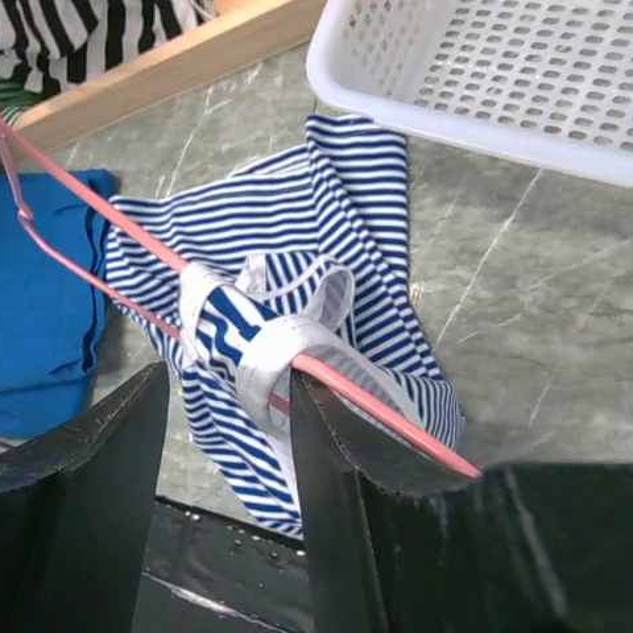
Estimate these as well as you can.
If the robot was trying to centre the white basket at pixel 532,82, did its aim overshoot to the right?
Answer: No
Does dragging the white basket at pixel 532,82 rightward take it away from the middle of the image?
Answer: Yes
